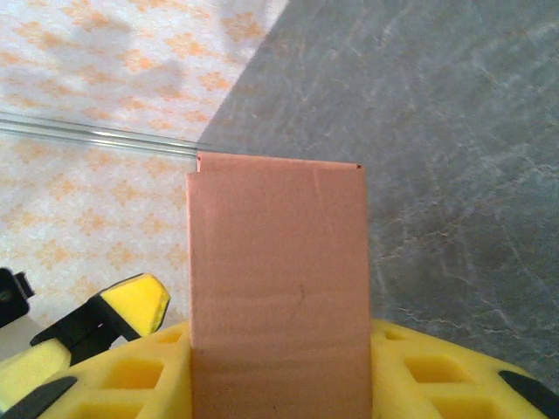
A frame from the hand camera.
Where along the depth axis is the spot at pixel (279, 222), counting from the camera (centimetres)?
Its depth is about 7.5 centimetres.

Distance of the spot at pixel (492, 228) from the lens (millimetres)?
Looks like 171 millimetres.

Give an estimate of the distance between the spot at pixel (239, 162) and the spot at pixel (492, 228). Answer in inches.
Roughly 5.9 inches.

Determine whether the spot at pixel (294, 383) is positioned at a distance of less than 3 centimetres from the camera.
No.

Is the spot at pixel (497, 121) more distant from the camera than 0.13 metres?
Yes.

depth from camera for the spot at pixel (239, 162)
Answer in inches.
About 3.0 inches.

